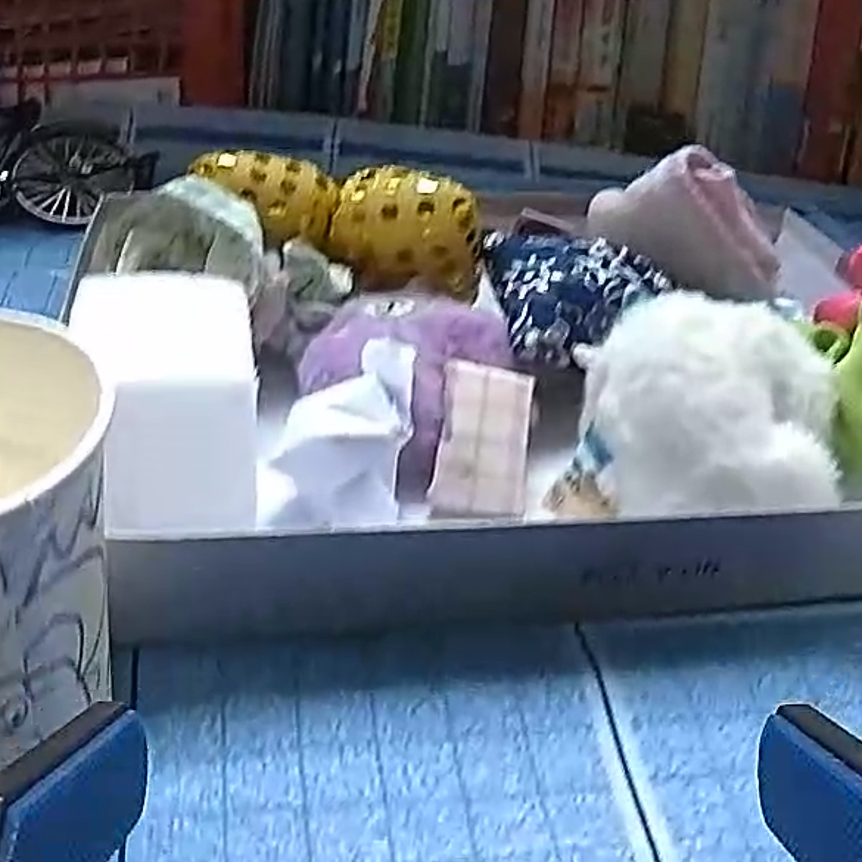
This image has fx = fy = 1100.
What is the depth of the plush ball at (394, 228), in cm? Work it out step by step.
Physical size ≈ 4.8 cm
Edge pixels: (331, 221), (475, 237)
Size in pixels = sqrt((475 - 331)^2 + (237 - 221)^2) = 145 px
Depth = focal length * physical size / size in pixels = 1100 * 4.8 / 145 = 36.4 cm
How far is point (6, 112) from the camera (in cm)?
50.6
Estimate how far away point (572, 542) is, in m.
0.257
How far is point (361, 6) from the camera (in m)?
0.551
